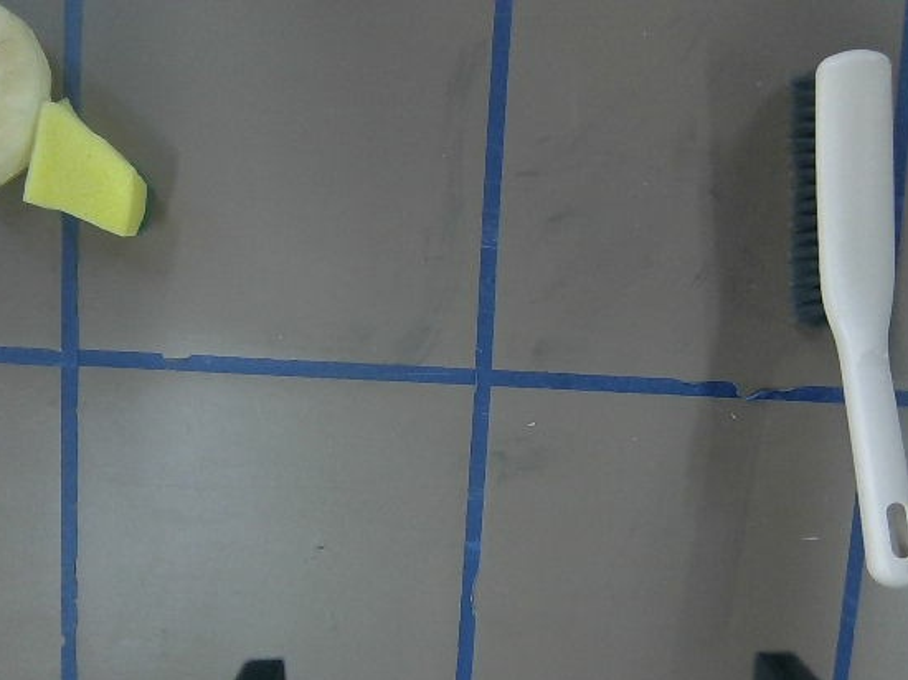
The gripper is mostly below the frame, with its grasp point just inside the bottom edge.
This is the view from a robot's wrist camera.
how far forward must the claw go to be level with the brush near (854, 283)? approximately 24.9cm
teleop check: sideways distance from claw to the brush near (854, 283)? right 19.4cm
